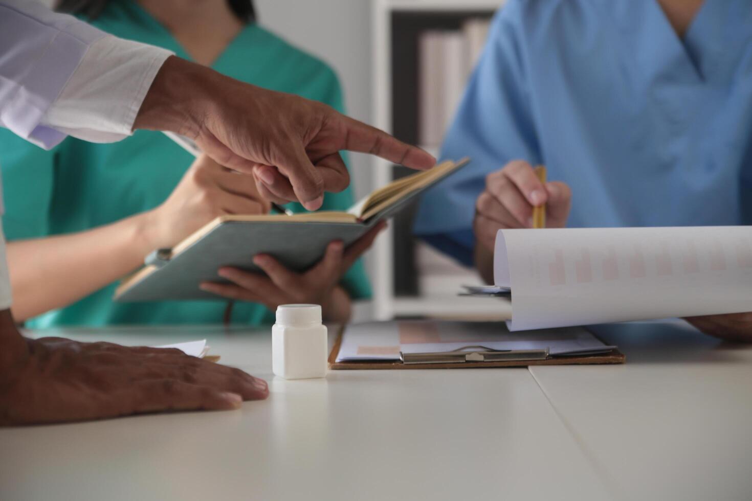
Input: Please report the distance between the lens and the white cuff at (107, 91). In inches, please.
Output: Roughly 26.3 inches from the viewpoint.
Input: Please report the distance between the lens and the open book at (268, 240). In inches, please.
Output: Roughly 31.7 inches from the viewpoint.
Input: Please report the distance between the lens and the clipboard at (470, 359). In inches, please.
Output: Roughly 27.2 inches from the viewpoint.
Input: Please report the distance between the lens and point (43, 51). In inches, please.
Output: Roughly 25.6 inches from the viewpoint.
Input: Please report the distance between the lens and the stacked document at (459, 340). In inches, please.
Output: Roughly 29.2 inches from the viewpoint.
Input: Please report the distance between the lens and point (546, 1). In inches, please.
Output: Roughly 46.0 inches from the viewpoint.
